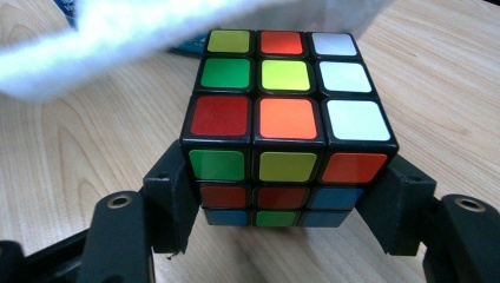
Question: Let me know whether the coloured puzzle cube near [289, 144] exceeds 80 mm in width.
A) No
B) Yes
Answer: A

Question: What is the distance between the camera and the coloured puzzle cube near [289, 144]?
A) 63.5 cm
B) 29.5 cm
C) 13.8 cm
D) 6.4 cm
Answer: D

